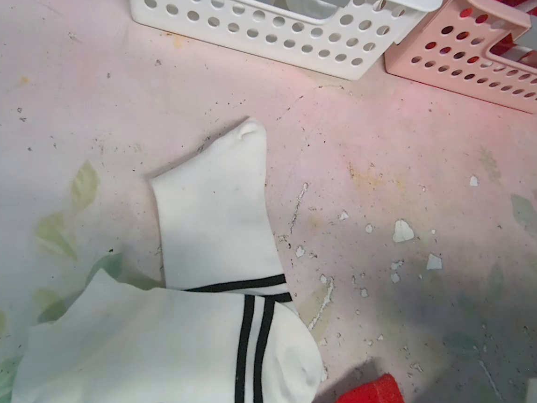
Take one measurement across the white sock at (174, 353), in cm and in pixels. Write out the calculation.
Physical span ≈ 16.9 cm
Edges: (18, 367), (314, 342)
Apparent span = √((314 - 18)² + (367 - 342)²) = 297 px
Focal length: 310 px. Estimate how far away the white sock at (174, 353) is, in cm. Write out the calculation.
Distance from the camera = focal length × physical span / apparent span = 310 × 16.9 / 297 = 17.6 cm
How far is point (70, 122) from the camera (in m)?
0.206
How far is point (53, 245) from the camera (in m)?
0.186
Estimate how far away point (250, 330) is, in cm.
19.7
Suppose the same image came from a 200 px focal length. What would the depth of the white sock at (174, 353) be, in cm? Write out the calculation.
Distance from the camera = focal length × physical span / apparent span = 200 × 16.9 / 297 = 11.4 cm
